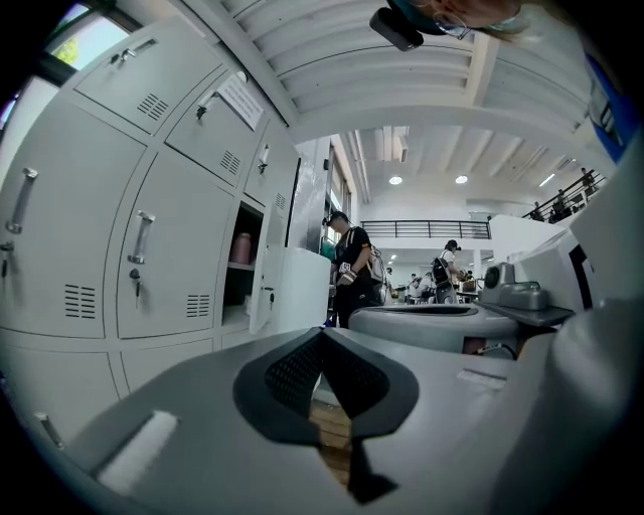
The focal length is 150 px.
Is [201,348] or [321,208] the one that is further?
[321,208]

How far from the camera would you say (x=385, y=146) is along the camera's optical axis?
408.6 centimetres

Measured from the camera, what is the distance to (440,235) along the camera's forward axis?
5073 mm

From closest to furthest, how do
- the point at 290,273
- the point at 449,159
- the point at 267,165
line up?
1. the point at 267,165
2. the point at 290,273
3. the point at 449,159

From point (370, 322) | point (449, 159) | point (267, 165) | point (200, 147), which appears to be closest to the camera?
point (370, 322)

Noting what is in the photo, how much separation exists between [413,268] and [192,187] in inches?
252.52

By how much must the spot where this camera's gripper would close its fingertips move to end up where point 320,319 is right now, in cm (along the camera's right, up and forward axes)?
(-2.0, -40.1, 90.9)

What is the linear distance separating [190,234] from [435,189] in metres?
7.485

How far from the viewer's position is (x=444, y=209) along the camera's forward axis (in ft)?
16.451

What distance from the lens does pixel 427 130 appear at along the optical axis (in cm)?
321.0

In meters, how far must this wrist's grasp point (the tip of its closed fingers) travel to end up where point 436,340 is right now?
0.072

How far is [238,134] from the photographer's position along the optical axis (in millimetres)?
420

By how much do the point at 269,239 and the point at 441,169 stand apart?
7.108 metres

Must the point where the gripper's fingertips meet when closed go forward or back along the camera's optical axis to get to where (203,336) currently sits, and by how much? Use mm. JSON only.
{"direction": "forward", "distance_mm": 233}

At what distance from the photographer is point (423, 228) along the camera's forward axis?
17.519 feet

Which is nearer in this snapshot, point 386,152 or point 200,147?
point 200,147

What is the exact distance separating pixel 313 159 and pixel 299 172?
1.514 metres

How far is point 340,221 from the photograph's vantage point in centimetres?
152.6

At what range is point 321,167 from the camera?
2.354m

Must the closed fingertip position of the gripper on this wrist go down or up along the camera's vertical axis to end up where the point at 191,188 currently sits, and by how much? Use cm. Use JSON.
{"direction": "up", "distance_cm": 22.9}

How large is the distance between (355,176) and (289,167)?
5156 mm

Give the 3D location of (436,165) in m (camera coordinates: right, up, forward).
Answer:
(4.289, 3.377, 4.442)

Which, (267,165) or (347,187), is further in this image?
(347,187)

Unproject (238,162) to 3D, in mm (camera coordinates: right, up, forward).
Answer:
(-291, 325, 446)

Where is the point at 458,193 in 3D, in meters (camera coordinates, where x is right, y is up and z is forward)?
(5.605, 2.531, 4.771)

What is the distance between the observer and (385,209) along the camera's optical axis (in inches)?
233.39

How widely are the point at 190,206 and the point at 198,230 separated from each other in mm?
68
